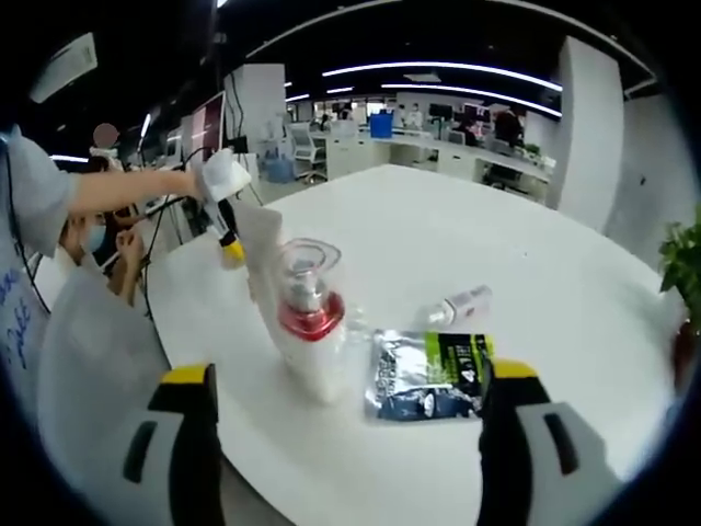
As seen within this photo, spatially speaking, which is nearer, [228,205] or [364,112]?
[228,205]

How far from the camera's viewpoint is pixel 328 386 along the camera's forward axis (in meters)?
0.187

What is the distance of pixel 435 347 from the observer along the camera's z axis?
24.4 cm

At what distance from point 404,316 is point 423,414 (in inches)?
5.50

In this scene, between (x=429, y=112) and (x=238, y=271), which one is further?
(x=429, y=112)

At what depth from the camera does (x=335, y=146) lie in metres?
2.760

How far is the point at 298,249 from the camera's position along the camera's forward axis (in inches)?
5.25

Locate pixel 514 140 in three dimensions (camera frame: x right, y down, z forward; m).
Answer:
(2.734, -1.996, 2.667)

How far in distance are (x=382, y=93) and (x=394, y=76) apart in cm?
55.4

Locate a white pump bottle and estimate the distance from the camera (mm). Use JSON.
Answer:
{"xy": [309, 340], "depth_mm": 136}

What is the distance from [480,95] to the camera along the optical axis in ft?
11.057

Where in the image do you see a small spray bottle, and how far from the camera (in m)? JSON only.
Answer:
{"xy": [460, 305], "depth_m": 0.268}

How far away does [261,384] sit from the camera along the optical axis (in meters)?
0.215

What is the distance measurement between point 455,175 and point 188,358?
239.0 centimetres

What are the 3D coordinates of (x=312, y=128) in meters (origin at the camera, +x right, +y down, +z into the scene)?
(-0.566, -2.113, 3.194)

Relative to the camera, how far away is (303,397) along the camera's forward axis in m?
0.205

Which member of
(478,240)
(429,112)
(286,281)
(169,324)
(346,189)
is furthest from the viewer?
(429,112)

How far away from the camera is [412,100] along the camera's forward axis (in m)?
4.143

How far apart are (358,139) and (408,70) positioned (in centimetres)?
327.1

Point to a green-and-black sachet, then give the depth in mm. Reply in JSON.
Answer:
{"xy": [433, 378], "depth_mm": 210}
